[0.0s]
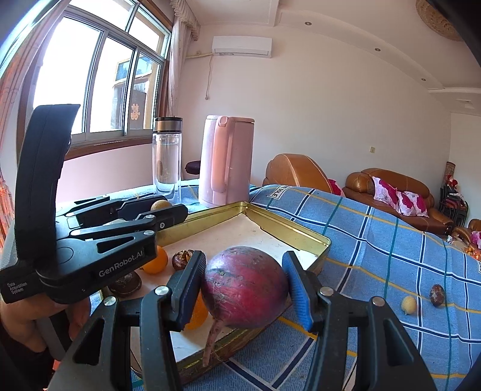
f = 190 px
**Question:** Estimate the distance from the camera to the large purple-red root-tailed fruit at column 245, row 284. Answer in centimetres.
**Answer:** 8.5

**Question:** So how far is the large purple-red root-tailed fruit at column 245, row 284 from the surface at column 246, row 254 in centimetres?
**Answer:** 1.8

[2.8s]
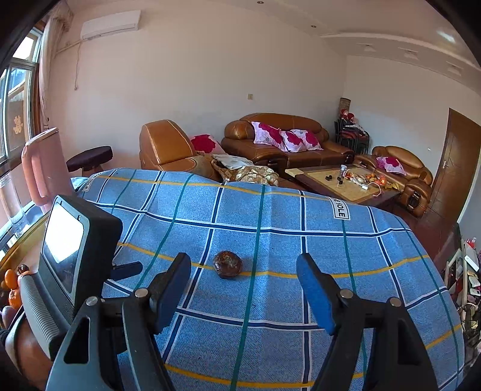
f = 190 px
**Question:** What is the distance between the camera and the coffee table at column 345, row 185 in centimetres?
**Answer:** 141.3

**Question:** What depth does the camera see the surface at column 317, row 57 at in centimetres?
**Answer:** 252.9

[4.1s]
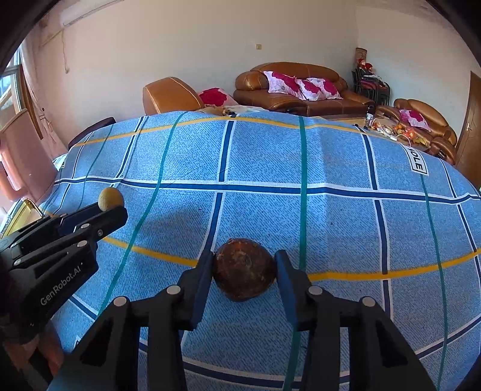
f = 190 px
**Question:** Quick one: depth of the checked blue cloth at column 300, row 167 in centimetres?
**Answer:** 16.6

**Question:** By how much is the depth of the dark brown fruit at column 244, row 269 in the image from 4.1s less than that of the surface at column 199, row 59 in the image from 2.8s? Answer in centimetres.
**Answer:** 174.3

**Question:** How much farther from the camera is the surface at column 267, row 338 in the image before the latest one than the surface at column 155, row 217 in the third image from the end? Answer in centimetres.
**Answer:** 2.9

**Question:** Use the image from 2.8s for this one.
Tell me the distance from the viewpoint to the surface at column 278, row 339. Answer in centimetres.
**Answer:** 17.0

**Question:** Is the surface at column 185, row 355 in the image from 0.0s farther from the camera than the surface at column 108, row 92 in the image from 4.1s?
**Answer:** Nope

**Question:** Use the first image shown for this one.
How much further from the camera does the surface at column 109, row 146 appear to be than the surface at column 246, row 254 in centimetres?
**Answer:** 99.8

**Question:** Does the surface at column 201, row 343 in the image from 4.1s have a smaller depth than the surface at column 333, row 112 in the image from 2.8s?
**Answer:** Yep

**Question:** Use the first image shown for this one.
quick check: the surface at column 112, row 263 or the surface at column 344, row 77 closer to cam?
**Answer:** surface at column 112, row 263

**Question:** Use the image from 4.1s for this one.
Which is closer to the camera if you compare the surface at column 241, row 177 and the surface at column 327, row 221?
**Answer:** surface at column 327, row 221

